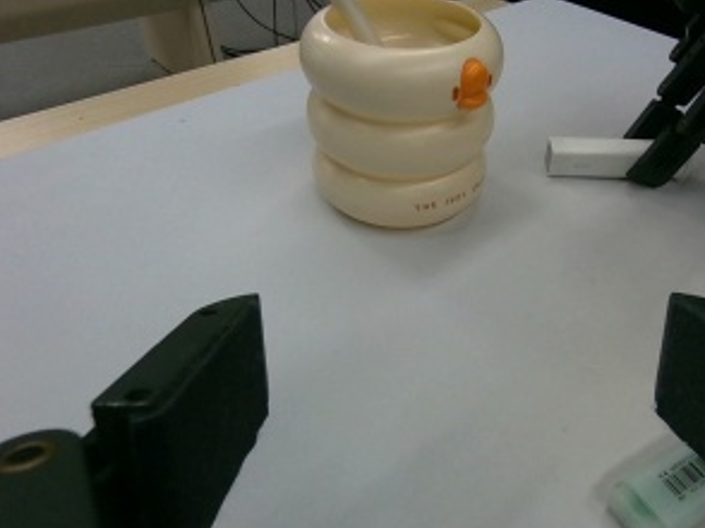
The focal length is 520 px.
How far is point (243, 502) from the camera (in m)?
0.186
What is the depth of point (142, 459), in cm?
6.3
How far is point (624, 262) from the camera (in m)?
0.286
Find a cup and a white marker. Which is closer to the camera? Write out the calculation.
Cup: at (404, 111), depth ≈ 23.8 cm
White marker: at (595, 159), depth ≈ 32.8 cm
Comparison: 23.8 < 32.8
Closer to the camera: cup
